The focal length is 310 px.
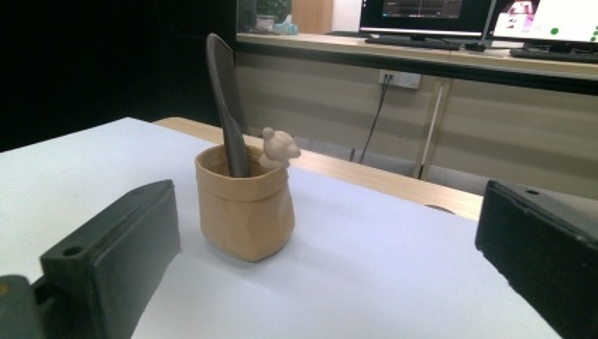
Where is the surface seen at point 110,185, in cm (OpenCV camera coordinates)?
(-21.9, 2.0, 35.5)

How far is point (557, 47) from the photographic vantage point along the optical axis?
1.287 metres

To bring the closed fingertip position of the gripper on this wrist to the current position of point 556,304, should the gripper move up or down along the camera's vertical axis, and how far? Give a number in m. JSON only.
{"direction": "down", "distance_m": 0.022}

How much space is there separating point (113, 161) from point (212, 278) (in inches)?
10.53

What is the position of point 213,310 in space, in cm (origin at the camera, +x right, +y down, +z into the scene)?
(-6.0, 9.9, 21.5)

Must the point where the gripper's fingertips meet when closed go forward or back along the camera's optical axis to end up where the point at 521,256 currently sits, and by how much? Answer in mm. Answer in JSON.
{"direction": "back", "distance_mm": 40}

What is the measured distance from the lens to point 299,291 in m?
0.232

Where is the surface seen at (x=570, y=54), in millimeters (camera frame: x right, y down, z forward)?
(1104, -463, 1236)

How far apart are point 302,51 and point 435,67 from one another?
0.451m

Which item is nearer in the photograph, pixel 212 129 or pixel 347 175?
pixel 347 175

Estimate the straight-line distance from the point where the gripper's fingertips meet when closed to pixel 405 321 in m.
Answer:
0.155

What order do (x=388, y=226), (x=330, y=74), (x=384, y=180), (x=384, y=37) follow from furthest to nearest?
(x=384, y=37) → (x=330, y=74) → (x=384, y=180) → (x=388, y=226)

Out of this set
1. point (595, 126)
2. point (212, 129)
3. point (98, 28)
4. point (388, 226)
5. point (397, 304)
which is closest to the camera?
point (397, 304)

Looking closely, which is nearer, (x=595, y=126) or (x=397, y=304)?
(x=397, y=304)

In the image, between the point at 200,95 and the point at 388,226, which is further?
the point at 200,95

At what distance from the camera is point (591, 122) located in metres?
1.092

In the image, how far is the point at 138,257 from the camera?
0.223ft

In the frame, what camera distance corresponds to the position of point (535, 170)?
48.57 inches

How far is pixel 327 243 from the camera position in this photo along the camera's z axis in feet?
0.926

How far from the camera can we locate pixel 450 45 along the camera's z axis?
1.413 metres

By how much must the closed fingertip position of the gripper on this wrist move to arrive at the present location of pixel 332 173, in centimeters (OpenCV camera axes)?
(4.0, 0.0, 33.7)

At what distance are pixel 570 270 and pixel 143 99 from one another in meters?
1.294

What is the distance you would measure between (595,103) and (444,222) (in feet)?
3.934

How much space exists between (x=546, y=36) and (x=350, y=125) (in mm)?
895

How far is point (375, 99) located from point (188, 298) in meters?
1.336

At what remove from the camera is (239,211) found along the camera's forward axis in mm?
235

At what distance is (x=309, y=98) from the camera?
1573 mm
